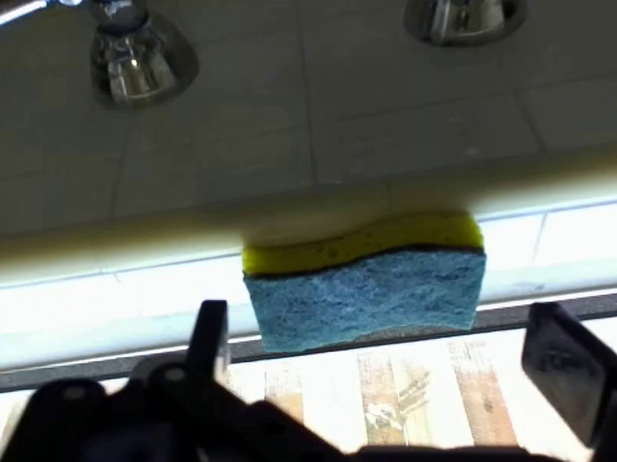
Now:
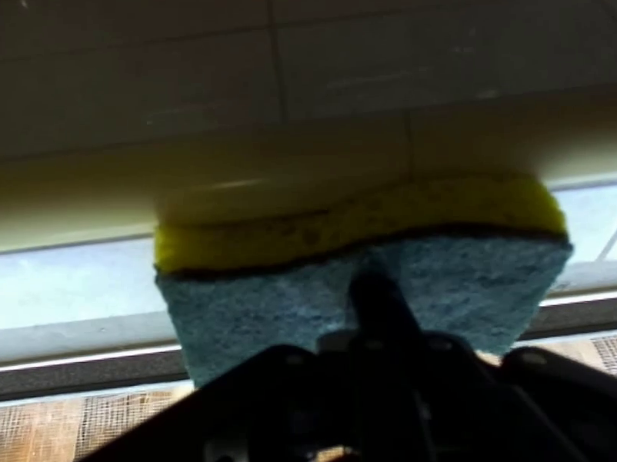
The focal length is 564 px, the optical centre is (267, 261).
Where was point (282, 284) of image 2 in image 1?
[316, 282]
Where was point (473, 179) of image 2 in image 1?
[428, 216]
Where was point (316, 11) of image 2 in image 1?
[337, 112]
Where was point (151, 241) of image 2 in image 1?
[240, 257]
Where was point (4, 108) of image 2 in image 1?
[152, 182]
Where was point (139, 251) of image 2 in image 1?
[231, 264]
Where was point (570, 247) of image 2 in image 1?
[484, 255]
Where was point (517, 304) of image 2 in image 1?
[464, 292]
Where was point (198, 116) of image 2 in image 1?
[264, 183]
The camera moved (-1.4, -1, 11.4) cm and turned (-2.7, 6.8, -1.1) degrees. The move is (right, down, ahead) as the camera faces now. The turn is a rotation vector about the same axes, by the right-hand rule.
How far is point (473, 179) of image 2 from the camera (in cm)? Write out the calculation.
Same point in image 1: (428, 216)
Lens distortion: small
Without the rotation = (428, 216) rotated by (2.7, -6.8, 1.1) degrees = (359, 193)
Disparity in x = 359 - 473 = -114 px
Pixels from centre = 359 - 267 = 92 px
Depth = (focal length * move right - pixels from centre * move ahead) / disparity = (564 * (-1.4) - 92 * 11.4) / (-114) = (-789.6 - 1048.8) / (-114) = -1838.4 / (-114) = 16.1 cm
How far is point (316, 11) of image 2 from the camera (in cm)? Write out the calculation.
Same point in image 1: (337, 112)
Lens distortion: small
Without the rotation = (337, 112) rotated by (2.7, -6.8, 1.1) degrees = (273, 85)
Disparity in y = 85 - 11 = 74 px
Pixels from centre = 85 - 261 = -176 px
Depth = (focal length * move down - pixels from centre * move ahead) / disparity = (564 * (-1) - (-176) * 11.4) / 74 = (-564 - (-2006.4)) / 74 = 1442.4 / 74 = 19.5 cm
